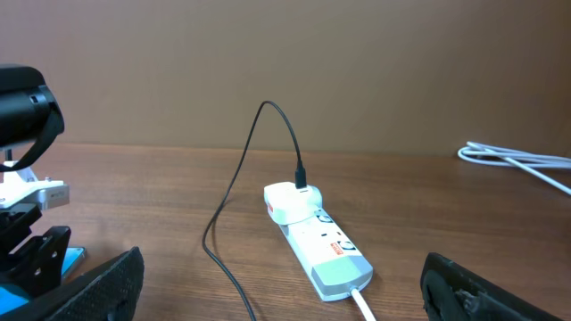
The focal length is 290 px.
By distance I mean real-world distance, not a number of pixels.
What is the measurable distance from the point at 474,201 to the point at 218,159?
1.548 ft

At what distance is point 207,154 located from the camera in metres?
0.63

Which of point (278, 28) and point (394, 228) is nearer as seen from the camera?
point (394, 228)

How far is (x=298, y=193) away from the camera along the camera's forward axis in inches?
14.65

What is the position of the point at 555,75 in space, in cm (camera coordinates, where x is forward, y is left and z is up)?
(52.9, -50.3, 15.6)

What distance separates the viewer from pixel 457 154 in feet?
2.03

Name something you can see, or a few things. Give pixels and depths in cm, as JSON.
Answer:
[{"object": "socket", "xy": [321, 241], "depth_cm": 34.2}]

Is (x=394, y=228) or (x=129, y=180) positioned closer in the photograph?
(x=394, y=228)

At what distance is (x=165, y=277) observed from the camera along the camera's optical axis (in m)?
0.33

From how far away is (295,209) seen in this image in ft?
1.19

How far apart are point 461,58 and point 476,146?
18.1 cm

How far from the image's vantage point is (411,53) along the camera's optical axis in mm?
541

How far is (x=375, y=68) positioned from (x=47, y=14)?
659mm

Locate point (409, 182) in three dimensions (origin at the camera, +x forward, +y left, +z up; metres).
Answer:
(0.517, -0.226, -0.041)

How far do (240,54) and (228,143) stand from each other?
196 mm

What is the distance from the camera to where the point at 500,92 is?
1.817ft

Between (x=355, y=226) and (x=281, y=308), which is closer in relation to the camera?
(x=281, y=308)

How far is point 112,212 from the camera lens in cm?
43.7
